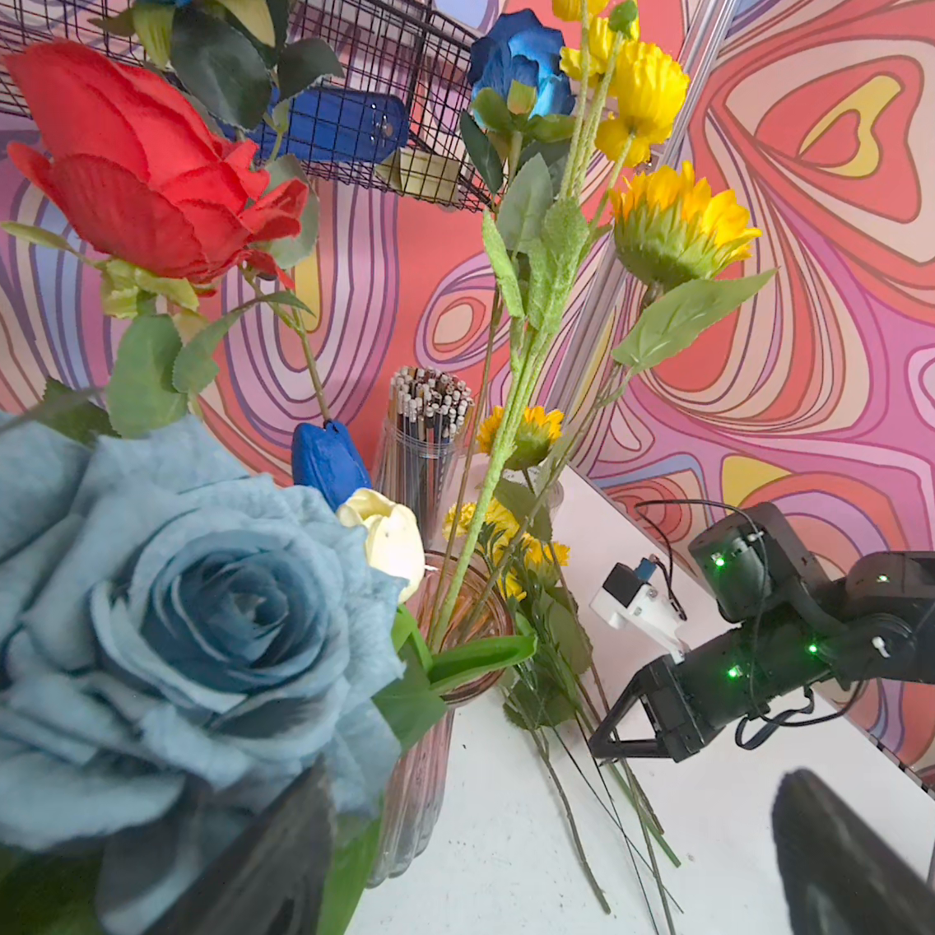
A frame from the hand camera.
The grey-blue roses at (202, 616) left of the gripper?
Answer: Yes
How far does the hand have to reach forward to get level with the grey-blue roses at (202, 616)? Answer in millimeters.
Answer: 17 mm forward.
